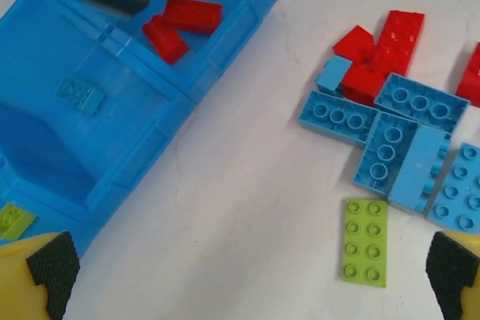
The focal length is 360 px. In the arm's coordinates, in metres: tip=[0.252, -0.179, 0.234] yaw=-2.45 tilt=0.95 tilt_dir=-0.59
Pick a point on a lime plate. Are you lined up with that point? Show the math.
Lime plate: pixel (365, 241)
Where the gripper would land if lowered vertically: (352, 274)
Offset right in the image ≈ 0.012 m
Offset up in the image ≈ 0.022 m
Image right, in the arm's axes = (cos(yaw), sin(yaw)) = (cos(-2.45), sin(-2.45)) = (-0.770, -0.638)
Image up, in the arm's axes = (-sin(yaw), cos(yaw)) = (0.638, -0.770)
Move = offset right · image right + offset up · image up = 0.012 · (-0.770, -0.638) + 0.022 · (0.638, -0.770) = (0.005, -0.025) m
Goal = tip + move = (0.252, -0.179) + (0.005, -0.025) = (0.257, -0.204) m
Distance to move = √(0.005² + (-0.025)²) = 0.025 m
Lined up (within 0.02 m)? 0.025 ≥ 0.02, so no
